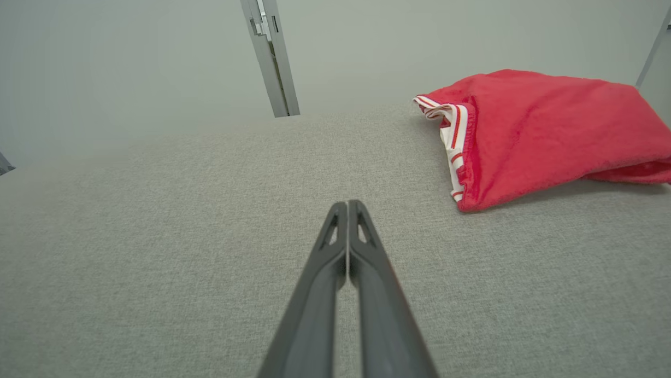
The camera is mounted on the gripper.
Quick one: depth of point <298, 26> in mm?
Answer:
649 mm
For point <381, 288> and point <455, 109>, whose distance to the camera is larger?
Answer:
point <455, 109>
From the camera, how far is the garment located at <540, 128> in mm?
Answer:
247 mm
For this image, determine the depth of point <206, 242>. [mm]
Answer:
240 mm
